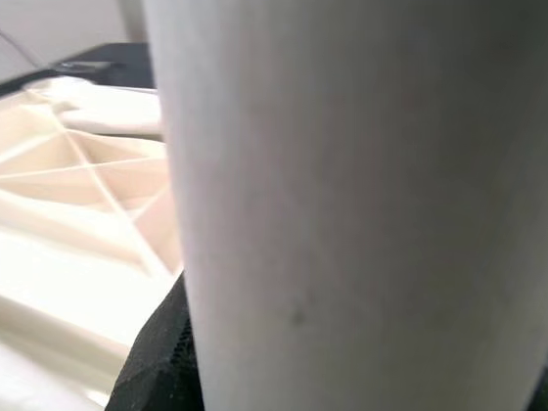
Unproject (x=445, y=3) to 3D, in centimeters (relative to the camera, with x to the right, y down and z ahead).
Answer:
(2.1, -2.5, 4.8)

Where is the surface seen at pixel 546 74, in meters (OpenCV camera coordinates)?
(0.035, -0.017, 0.049)

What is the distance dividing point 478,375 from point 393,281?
0.85 inches

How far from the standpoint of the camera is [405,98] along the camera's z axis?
0.162ft

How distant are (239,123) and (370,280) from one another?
28 mm

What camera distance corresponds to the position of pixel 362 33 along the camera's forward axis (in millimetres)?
49

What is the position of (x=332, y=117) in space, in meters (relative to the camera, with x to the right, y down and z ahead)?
(0.008, -0.011, 0.051)

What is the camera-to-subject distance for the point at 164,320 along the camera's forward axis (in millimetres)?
69

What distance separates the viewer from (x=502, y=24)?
0.048 meters

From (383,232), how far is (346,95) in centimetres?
1.9

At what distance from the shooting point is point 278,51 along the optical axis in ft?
0.168

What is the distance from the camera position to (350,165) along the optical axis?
5.2 centimetres

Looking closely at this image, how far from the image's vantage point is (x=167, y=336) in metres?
0.065

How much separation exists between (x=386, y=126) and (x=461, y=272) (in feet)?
0.074

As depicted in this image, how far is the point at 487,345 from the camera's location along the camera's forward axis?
0.191 ft

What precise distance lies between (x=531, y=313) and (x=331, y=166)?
38mm

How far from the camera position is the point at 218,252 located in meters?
0.061
